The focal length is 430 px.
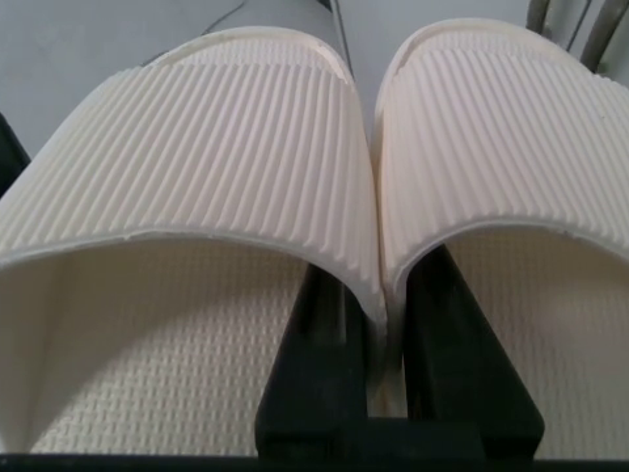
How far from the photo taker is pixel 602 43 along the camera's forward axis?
0.246m

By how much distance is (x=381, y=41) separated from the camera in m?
0.483

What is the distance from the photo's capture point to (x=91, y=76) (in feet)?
4.394

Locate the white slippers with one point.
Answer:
[243,144]

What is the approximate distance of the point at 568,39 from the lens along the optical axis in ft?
0.894

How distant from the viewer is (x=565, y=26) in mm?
266
